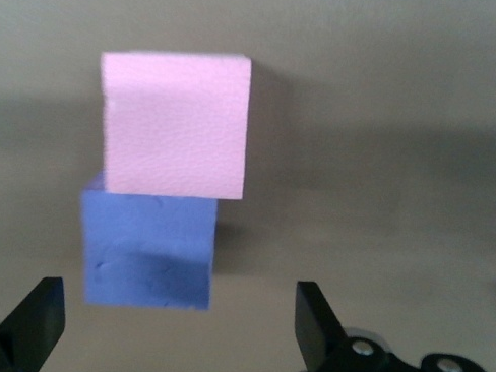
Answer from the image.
From the viewpoint of this photo, the purple block @ (x=148, y=250) is 7.2 inches away.
The gripper is lined up with the purple block @ (x=148, y=250) once it moves 0.6 inches left and 0.6 inches up.
